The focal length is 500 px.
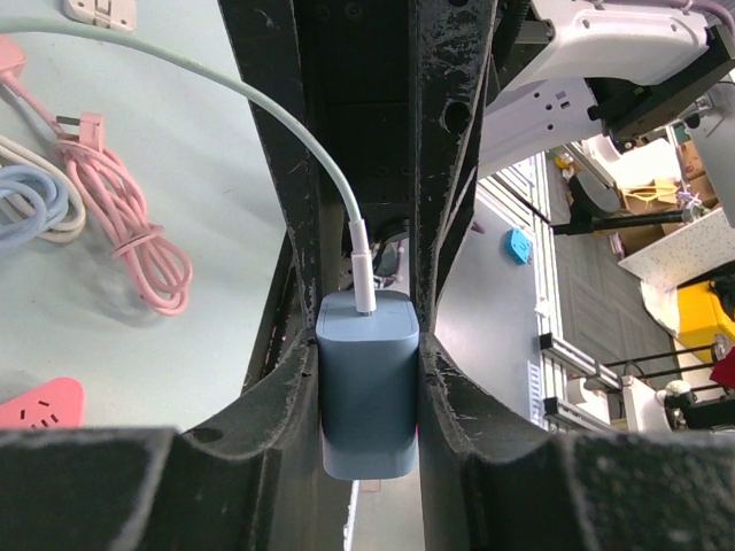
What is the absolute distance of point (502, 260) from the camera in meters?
0.907

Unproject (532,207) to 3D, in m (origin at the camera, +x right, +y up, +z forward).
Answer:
(0.365, 0.151, 1.084)

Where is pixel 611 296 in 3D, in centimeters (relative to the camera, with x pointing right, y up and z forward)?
(166.1, -14.5, 330.6)

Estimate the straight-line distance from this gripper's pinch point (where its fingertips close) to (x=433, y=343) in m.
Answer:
0.028

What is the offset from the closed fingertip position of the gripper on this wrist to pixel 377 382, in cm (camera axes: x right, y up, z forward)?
(0.0, -0.8, -2.3)

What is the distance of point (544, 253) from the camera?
1037mm

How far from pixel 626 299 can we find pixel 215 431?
3.897 metres

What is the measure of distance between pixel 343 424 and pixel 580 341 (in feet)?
9.533

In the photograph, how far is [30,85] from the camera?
458 mm

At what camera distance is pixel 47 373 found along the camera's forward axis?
1.277 feet

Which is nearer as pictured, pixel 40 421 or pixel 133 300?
pixel 40 421

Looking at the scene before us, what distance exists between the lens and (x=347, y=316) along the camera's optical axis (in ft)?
0.453

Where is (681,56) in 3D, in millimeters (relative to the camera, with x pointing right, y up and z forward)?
(235, 163, 359)

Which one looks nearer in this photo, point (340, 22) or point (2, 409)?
point (340, 22)

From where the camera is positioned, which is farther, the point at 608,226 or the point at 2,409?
the point at 608,226

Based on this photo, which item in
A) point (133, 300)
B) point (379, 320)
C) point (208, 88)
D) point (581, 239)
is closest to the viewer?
point (379, 320)

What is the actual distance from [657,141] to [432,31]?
4.311 m

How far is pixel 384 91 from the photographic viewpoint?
0.167 meters

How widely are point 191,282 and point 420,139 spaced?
1.319ft

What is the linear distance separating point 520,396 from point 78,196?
669mm

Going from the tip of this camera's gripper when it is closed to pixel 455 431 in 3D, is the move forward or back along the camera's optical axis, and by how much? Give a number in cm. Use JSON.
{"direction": "back", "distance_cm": 7.7}

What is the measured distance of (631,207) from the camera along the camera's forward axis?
331.6 centimetres

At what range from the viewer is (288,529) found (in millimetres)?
65

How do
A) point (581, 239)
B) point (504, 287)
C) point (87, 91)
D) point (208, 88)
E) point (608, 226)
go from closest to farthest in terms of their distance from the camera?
point (87, 91)
point (208, 88)
point (504, 287)
point (608, 226)
point (581, 239)

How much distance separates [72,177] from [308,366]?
407mm

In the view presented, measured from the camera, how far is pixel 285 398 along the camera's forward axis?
0.296ft

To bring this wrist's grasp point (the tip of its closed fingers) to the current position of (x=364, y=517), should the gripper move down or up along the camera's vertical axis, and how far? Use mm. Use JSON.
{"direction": "down", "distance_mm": 239}
